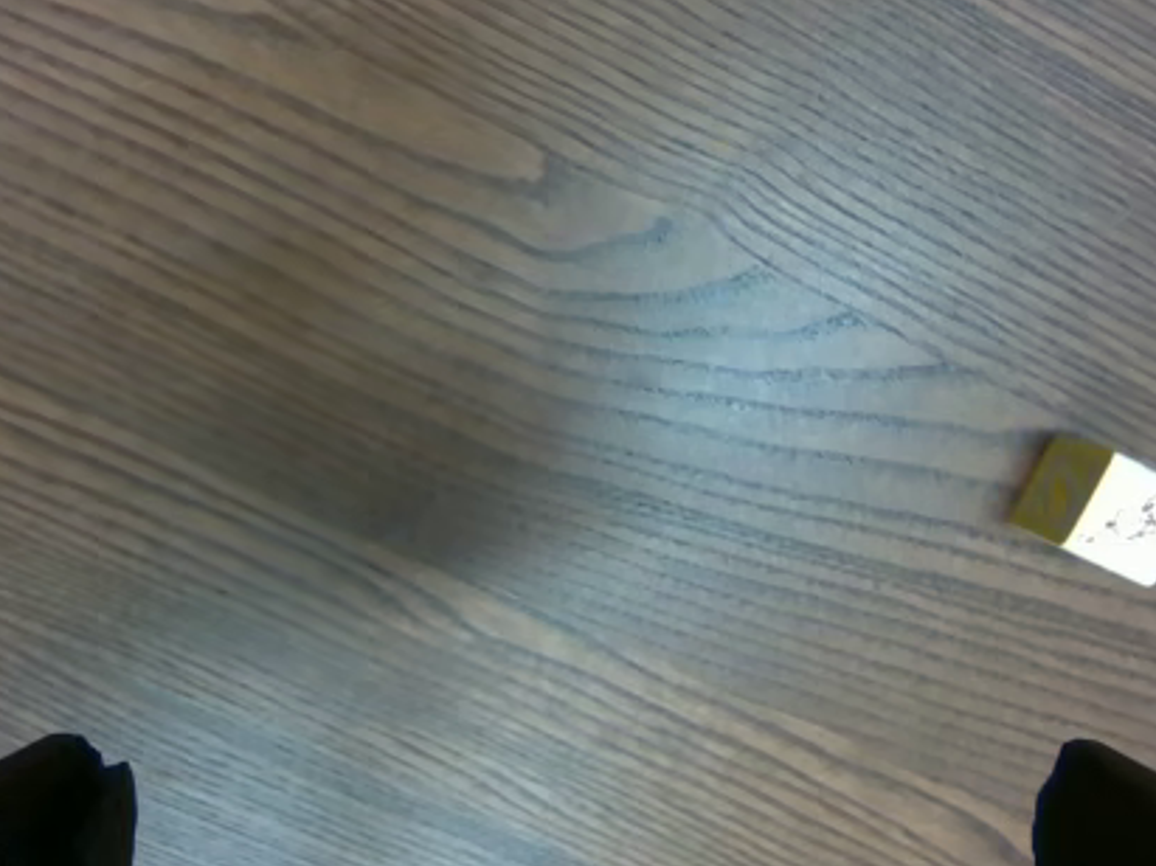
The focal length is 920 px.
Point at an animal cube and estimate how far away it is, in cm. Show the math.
Pixel: (1101, 507)
Edges: (1083, 554), (1131, 459)
Size in the image = sqrt((1131 - 1083)**2 + (554 - 459)**2) = 106 px
Physical size ~ 2.9 cm
Depth = focal length * physical size / size in the image = 920 * 2.9 / 106 = 25.2 cm
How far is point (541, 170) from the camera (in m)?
0.255
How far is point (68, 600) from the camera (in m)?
0.269
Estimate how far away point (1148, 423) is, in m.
0.279
